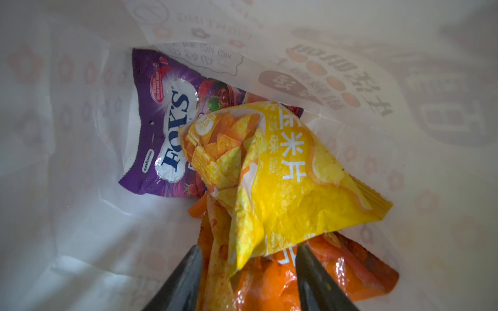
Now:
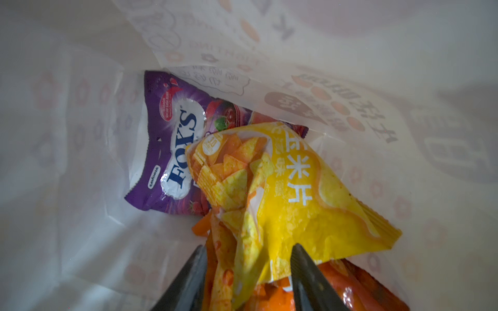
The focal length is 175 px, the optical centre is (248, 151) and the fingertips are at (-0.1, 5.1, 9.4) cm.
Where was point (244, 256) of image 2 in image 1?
[238, 228]
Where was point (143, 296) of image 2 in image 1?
[139, 276]
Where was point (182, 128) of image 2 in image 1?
[174, 110]
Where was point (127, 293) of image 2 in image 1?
[122, 273]
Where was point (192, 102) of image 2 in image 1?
[184, 82]
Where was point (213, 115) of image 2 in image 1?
[205, 95]
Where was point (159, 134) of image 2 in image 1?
[152, 117]
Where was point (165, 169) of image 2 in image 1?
[159, 153]
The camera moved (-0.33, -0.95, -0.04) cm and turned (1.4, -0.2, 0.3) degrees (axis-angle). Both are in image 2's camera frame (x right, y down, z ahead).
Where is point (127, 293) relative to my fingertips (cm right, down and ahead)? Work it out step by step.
Same point in image 1: (122, 273)
Lens distortion: small, but non-square pixels can throw off triangulation
Depth by eye: about 13.6 cm
Right of the camera: about -9.4 cm
Down from the camera: about 10.3 cm
Offset = (right, down, depth) - fingertips = (-9.4, 10.3, 13.6) - (-0.1, 5.1, 9.4) = (-9.3, 5.2, 4.2) cm
Between the fingers? no
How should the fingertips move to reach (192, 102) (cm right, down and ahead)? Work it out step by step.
Same point in image 1: (184, 82)
Lens distortion: small, but non-square pixels can throw off triangulation
Depth by eye: about 15.4 cm
Right of the camera: about -4.9 cm
Down from the camera: about -4.0 cm
Offset = (right, down, depth) - fingertips = (-4.9, -4.0, 15.4) - (-0.1, 5.1, 9.4) = (-4.8, -9.1, 6.0) cm
Between the fingers? no
